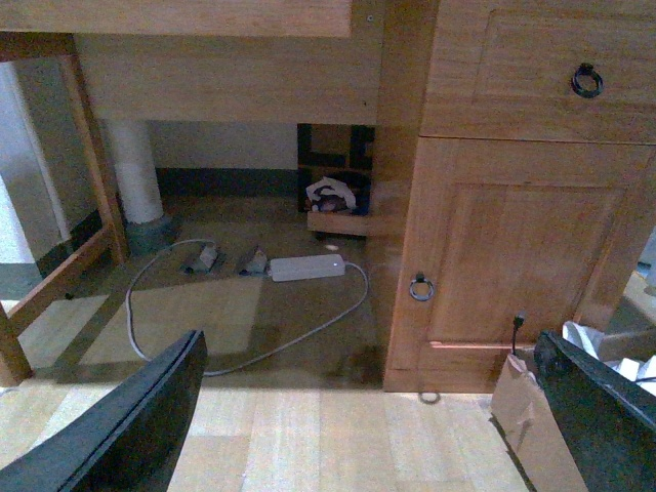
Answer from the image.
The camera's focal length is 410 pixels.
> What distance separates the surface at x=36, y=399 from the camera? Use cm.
The camera is 77.9 centimetres from the surface at x=36, y=399.
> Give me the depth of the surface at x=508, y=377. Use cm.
The depth is 74.4 centimetres.
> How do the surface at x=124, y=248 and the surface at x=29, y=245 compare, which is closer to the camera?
The nearer one is the surface at x=29, y=245.
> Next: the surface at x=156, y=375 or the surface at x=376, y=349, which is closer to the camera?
The surface at x=156, y=375 is closer.
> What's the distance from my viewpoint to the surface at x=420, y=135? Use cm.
57.3 centimetres or so.
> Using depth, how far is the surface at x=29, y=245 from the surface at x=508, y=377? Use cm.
It comes to 108.1 centimetres.
